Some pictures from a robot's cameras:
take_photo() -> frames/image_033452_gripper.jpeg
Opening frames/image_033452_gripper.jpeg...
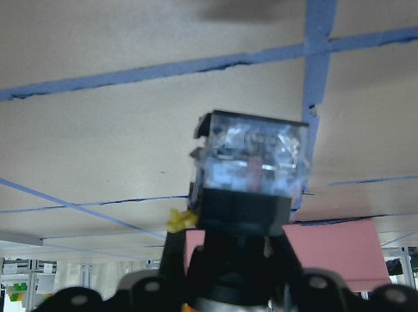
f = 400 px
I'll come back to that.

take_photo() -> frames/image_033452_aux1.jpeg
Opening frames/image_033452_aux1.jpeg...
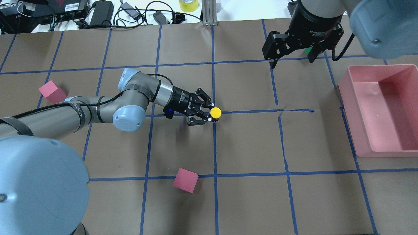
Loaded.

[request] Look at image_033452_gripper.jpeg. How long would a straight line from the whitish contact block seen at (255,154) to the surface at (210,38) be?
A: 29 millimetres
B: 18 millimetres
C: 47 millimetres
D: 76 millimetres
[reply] C
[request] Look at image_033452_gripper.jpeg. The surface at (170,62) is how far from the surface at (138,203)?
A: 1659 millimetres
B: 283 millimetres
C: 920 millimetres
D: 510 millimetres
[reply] B
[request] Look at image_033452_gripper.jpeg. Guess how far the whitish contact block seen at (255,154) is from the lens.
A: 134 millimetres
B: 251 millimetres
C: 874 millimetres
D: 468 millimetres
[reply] A
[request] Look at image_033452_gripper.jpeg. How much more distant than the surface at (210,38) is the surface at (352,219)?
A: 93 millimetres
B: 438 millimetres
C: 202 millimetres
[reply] B
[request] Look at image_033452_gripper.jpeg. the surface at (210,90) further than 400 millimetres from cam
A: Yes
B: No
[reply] B
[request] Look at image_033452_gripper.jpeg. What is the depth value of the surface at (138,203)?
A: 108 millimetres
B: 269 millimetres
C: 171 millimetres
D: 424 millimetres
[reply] D
